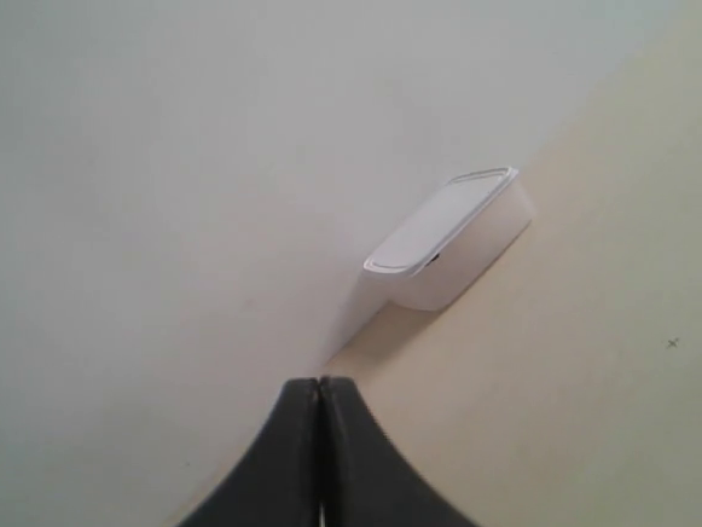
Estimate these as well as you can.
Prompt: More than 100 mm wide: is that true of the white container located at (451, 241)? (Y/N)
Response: Y

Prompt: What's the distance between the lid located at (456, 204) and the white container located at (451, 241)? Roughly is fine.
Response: Approximately 74 mm

